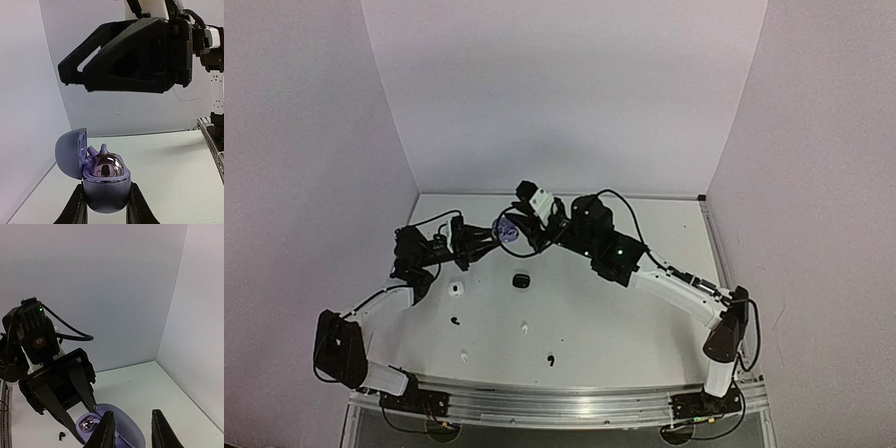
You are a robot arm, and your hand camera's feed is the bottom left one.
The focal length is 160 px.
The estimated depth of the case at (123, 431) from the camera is 5 inches.
